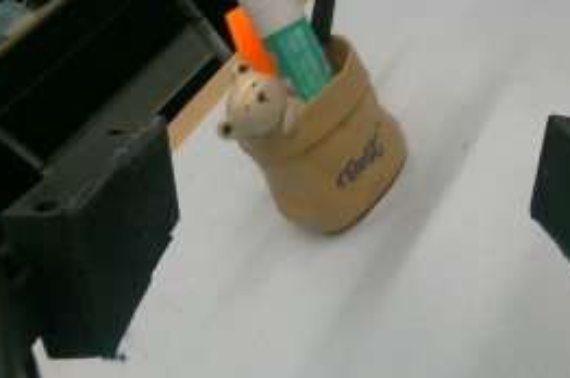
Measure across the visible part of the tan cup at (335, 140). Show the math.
True span ~ 7.8 cm
Opposite edges: (276, 204), (375, 98)
Span in pixels = sqrt((375 - 276)**2 + (204 - 98)**2) = 145 px
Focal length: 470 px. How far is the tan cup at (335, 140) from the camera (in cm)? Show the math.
Depth = focal length * true span / span in pixels = 470 * 7.8 / 145 = 25.3 cm
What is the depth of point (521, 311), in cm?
18.8
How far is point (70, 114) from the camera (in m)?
1.548
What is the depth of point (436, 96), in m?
0.303
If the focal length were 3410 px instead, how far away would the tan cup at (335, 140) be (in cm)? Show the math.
Depth = focal length * true span / span in pixels = 3410 * 7.8 / 145 = 183.4 cm
